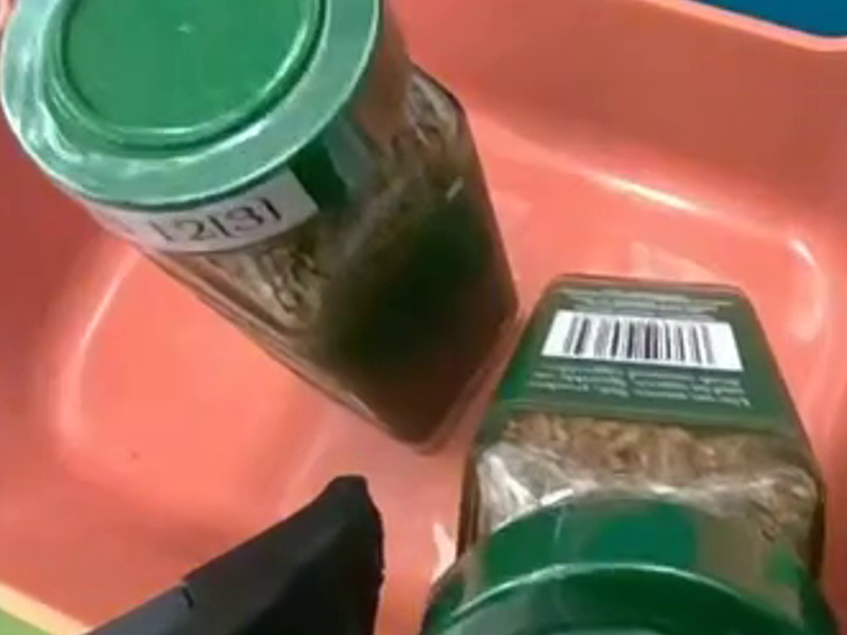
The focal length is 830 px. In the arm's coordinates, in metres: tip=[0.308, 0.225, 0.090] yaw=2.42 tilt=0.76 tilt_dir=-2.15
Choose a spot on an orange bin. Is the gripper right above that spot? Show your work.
Orange bin: pixel (738, 190)
Spot straight below the gripper: (617, 521)
Offset right in the image ≈ 0.028 m
Offset up in the image ≈ 0.087 m
Image right, in the arm's axes = (cos(yaw), sin(yaw)) = (cos(2.42), sin(2.42)) = (-0.751, 0.661)
Image up, in the arm's axes = (-sin(yaw), cos(yaw)) = (-0.661, -0.751)
Move = offset right × image right + offset up × image up = 0.028 × (-0.751, 0.661) + 0.087 × (-0.661, -0.751) = (-0.079, -0.047) m
New position = tip + move = (0.308, 0.225) + (-0.079, -0.047) = (0.229, 0.178) m
Distance to move = √((-0.079)² + (-0.047)²) = 0.092 m
Lined up (within 0.02 m)? 0.092 ≥ 0.02, so no
